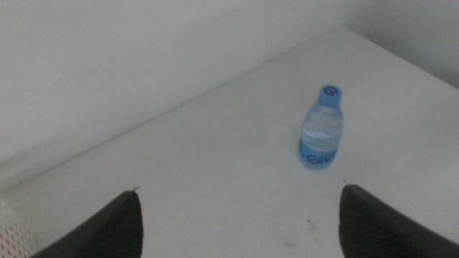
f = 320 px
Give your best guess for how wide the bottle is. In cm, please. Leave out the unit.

5.9

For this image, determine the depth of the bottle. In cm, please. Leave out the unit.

48.9

